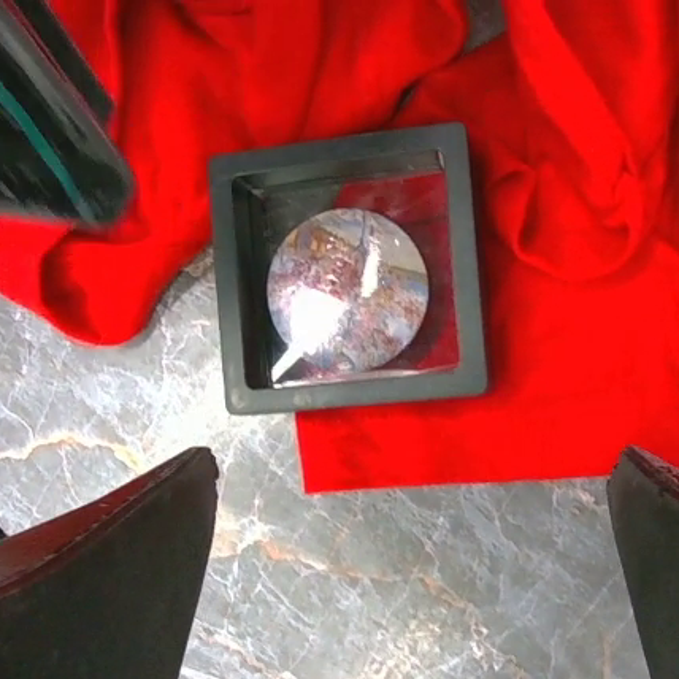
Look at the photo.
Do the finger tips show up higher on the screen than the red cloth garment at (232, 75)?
no
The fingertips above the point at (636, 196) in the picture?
no
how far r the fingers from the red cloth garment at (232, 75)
11.6 centimeters
